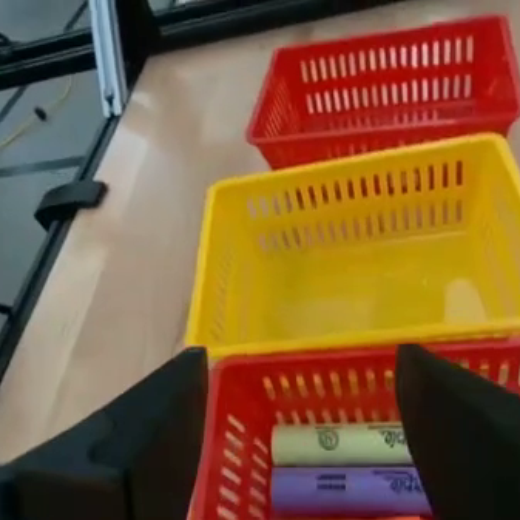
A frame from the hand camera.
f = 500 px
From the end effector fingertips to the yellow tray at column 372, row 244 it is 19.6 centimeters.
